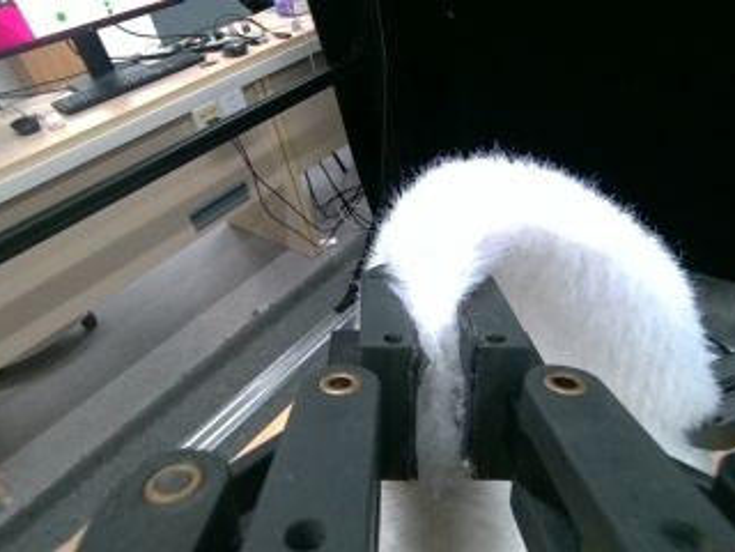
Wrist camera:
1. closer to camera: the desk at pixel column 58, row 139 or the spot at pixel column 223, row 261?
Of the two, the desk at pixel column 58, row 139 and the spot at pixel column 223, row 261, the one nearest the camera is the desk at pixel column 58, row 139.
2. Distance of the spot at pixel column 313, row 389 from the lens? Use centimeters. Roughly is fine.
The camera sees the spot at pixel column 313, row 389 at a depth of 7cm.
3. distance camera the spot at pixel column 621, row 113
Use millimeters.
The spot at pixel column 621, row 113 is at a depth of 1253mm.
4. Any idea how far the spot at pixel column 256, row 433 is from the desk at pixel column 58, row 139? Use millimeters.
distance from the spot at pixel column 256, row 433 to the desk at pixel column 58, row 139 is roughly 873mm
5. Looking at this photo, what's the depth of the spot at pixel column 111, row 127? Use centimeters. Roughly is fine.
The distance from the camera to the spot at pixel column 111, row 127 is 123cm.
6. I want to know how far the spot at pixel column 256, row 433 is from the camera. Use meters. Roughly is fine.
The camera is separated from the spot at pixel column 256, row 433 by 1.33m.
